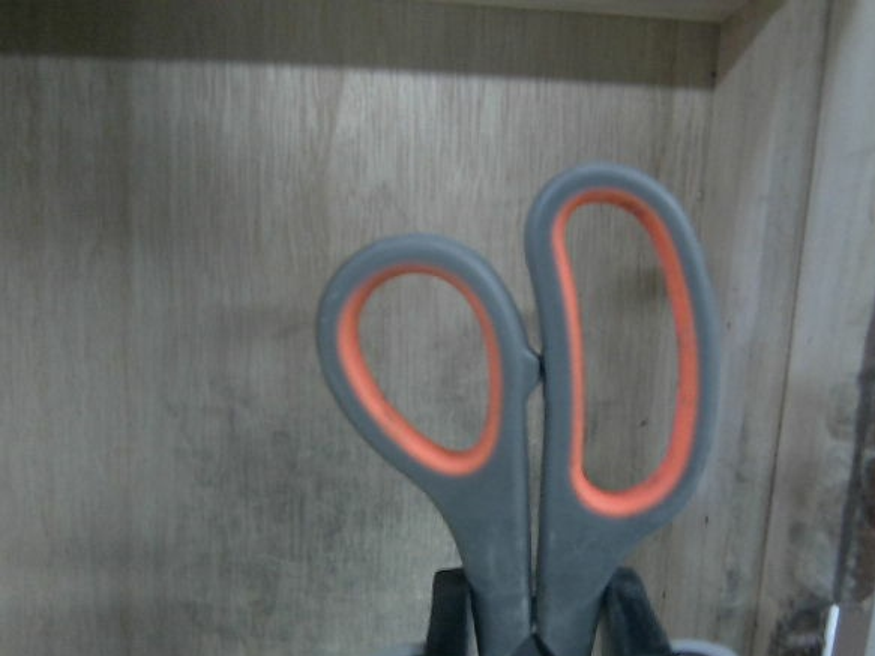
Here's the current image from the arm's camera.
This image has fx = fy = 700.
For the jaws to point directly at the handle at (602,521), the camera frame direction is up.
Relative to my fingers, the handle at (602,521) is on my right.
